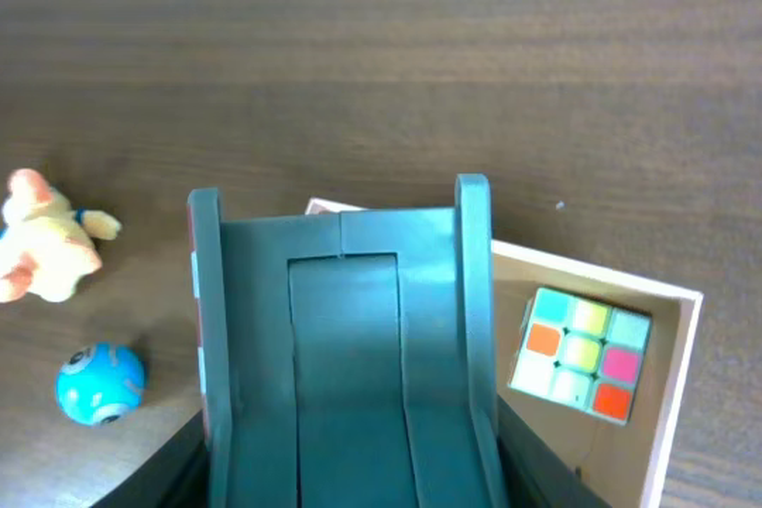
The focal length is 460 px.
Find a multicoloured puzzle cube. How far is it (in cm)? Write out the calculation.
Position in the image: (577, 366)
Endpoints: (566, 404), (595, 303)
Apparent size = √((595 - 566)² + (404 - 303)²) = 105 px
Physical size ≈ 5.5 cm
Distance from the camera = focal length · physical size / apparent size = 460 · 5.5 / 105 = 24.1 cm
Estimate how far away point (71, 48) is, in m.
0.507
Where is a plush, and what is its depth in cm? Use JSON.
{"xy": [38, 258], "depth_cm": 35.7}
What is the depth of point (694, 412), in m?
0.265
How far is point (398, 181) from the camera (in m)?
0.356
